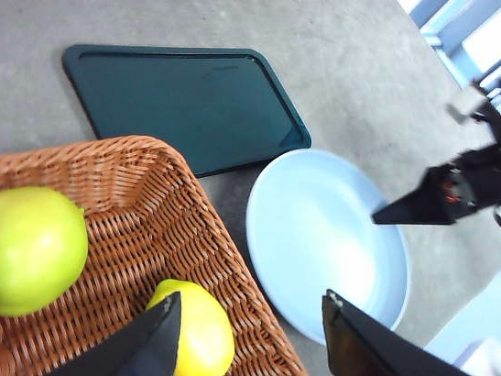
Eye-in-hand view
> lateral offset of the flat dark tray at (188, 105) from the gripper fingers (mm)? Reply in plain English.
Estimate: 73 mm to the left.
> How far forward until the jaws are level with the flat dark tray (mm)? Reply in plain English.
366 mm.
> What left-right and up-down translation of the end effector aligns it with the lemon, leaving depth alone (mm)? Reply in plain English.
39 mm to the left and 99 mm down, roughly.
> State the lateral offset of the wicker basket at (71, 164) with respect to the gripper tips. (Unit: mm) Reply in plain English.
For the wicker basket: 131 mm to the left.
> For the hand to aim right at the flat dark tray, up or down according to its camera? Reply in plain English.
Direction: up.
> Where's the green apple relative to the claw, left or right? Reply in plain English.
I'd say left.
> Sideways move to line up with the light-blue plate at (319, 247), please. (Unit: mm) Reply in plain English.
75 mm to the right, more or less.
